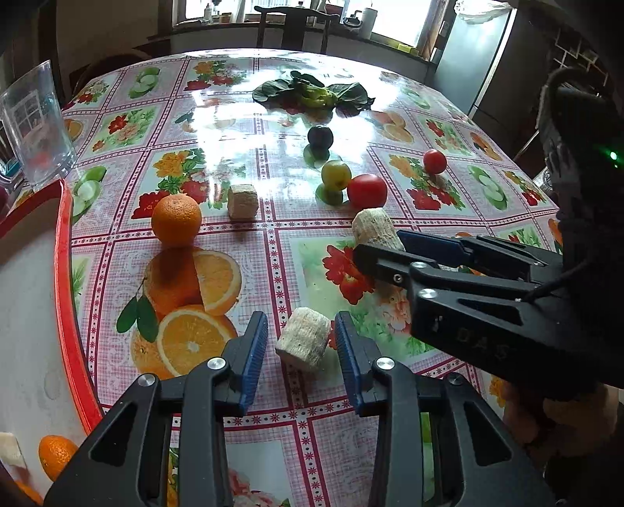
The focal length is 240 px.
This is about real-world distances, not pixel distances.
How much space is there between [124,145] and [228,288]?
0.231 m

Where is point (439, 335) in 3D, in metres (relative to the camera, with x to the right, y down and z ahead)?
(0.045, 0.026, 0.066)

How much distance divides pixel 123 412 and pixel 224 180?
18.0cm

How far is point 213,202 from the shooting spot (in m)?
0.173

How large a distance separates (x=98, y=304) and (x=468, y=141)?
1.842ft

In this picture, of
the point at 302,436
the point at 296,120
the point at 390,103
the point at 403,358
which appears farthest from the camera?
the point at 390,103

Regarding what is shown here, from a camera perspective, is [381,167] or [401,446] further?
[381,167]

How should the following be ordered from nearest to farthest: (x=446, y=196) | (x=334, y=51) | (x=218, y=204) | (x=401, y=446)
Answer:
(x=401, y=446)
(x=218, y=204)
(x=446, y=196)
(x=334, y=51)

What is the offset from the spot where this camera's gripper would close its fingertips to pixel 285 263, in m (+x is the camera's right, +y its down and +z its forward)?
(-0.009, -0.030, 0.023)

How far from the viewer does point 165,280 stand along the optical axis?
13.3 centimetres

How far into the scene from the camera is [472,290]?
3.04 inches

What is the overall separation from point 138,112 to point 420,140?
412 mm

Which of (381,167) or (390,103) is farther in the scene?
(390,103)

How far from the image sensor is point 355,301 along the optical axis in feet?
0.479

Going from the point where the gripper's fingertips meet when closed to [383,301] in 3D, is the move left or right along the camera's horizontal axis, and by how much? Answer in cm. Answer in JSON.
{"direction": "right", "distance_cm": 5.5}

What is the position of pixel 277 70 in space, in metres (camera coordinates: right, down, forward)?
(-0.039, -0.313, 0.315)

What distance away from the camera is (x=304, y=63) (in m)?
0.337

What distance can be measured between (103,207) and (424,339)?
0.240 metres

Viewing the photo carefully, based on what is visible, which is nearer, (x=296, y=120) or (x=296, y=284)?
(x=296, y=284)

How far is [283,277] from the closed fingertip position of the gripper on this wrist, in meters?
0.029

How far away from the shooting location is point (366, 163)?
0.765 feet

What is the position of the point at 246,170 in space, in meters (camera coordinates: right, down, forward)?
(-0.047, -0.075, 0.198)

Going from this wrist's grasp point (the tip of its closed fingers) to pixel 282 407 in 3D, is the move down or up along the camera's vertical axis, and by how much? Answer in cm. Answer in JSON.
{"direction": "down", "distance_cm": 4.3}

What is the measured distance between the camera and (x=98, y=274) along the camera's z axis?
0.407 ft

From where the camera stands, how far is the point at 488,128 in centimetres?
94.5

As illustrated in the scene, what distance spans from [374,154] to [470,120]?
406 mm

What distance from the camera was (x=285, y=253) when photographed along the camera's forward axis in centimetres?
15.7
